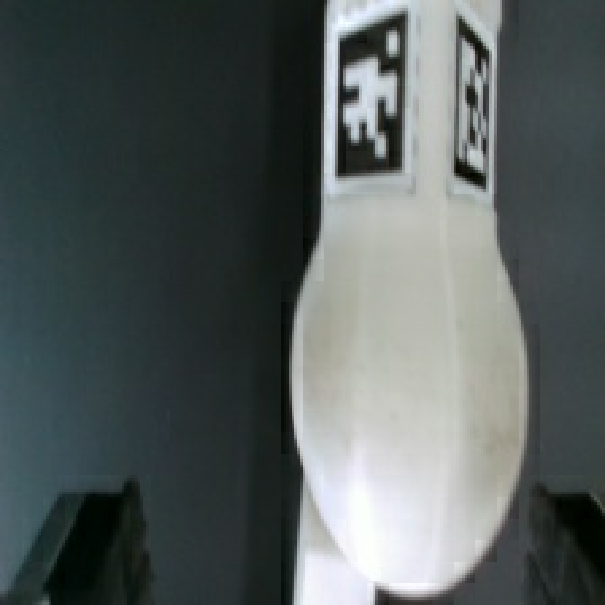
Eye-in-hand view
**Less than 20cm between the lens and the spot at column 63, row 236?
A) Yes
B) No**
A

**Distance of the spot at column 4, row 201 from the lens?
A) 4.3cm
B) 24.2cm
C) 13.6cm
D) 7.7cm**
C

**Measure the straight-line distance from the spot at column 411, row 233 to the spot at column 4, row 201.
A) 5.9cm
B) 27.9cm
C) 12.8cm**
C

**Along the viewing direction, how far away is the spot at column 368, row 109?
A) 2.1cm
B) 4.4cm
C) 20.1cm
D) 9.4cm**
D

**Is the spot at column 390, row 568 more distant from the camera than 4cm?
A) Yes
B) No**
A

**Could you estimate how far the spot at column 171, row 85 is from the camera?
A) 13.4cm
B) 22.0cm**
A

